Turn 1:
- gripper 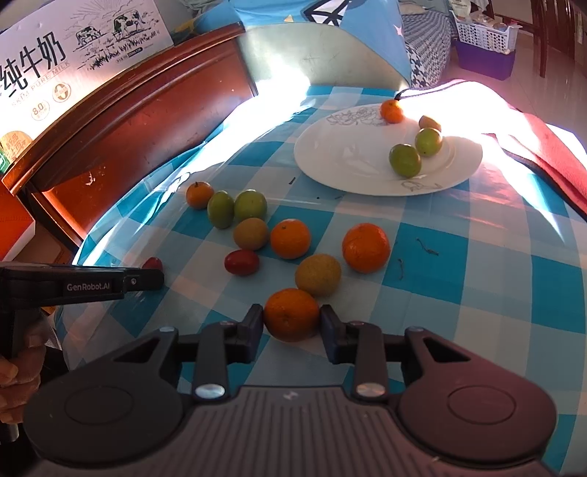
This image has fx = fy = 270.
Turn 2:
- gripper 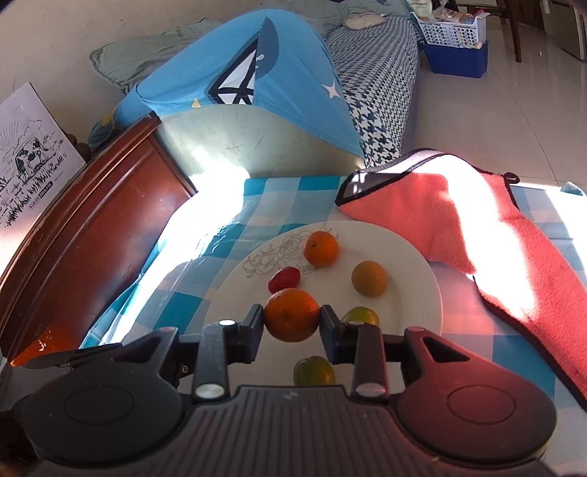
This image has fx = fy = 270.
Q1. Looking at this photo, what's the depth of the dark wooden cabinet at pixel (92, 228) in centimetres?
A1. 32.6 centimetres

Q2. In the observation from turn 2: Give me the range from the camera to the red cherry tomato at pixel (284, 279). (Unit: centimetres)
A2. 23.7 centimetres

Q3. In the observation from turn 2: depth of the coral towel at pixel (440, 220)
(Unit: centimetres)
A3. 20.8 centimetres

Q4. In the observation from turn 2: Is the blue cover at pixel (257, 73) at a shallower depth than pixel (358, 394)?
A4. Nope

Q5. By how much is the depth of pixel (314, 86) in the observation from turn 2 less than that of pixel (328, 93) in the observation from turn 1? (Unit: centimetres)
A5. 15.2 centimetres

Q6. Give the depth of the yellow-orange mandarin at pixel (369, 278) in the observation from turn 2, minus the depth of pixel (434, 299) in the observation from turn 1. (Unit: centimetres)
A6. 4.1 centimetres

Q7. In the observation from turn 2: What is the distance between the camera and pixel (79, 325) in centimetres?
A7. 30.5 centimetres

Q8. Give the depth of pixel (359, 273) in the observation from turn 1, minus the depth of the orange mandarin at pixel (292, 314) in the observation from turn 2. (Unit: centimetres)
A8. 5.0 centimetres

